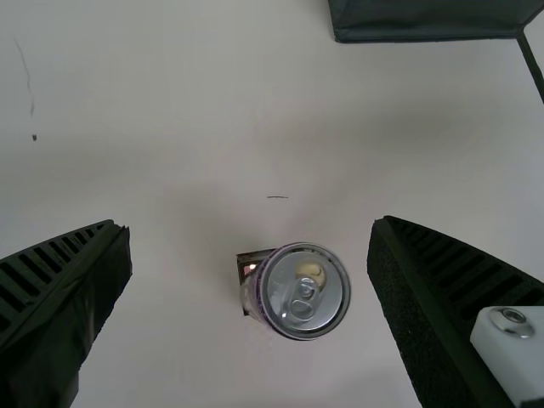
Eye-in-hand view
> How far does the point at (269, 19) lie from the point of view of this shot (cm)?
42.5 cm.
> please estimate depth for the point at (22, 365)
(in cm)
6.2 cm.
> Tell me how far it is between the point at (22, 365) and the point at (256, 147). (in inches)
12.9 in.
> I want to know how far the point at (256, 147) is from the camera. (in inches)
14.8 in.
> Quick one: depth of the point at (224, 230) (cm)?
34.4 cm.
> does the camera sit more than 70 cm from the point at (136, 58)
Nope.
